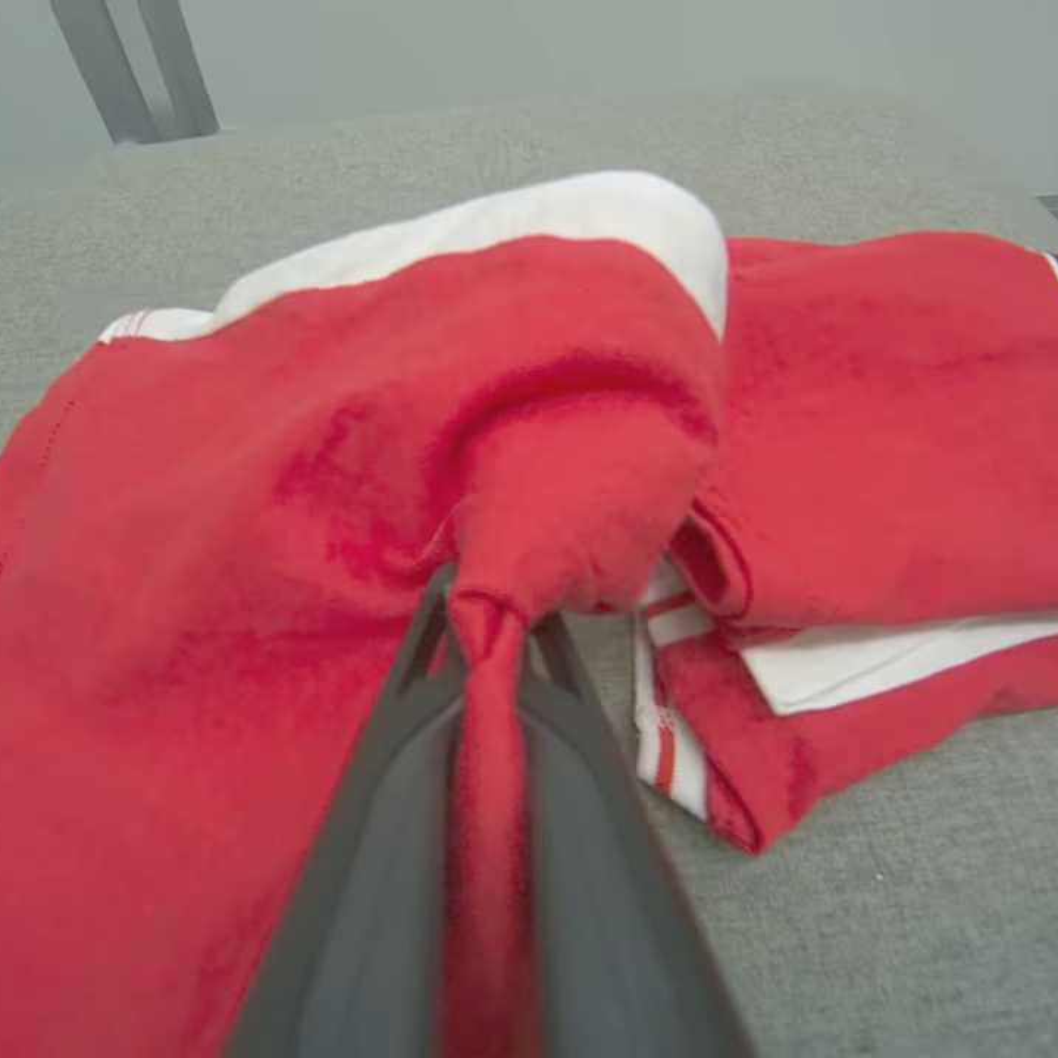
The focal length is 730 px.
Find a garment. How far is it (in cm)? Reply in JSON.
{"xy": [1038, 490], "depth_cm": 17.0}
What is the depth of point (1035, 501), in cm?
16.8
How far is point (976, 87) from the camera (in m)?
0.65
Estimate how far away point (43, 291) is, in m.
0.27
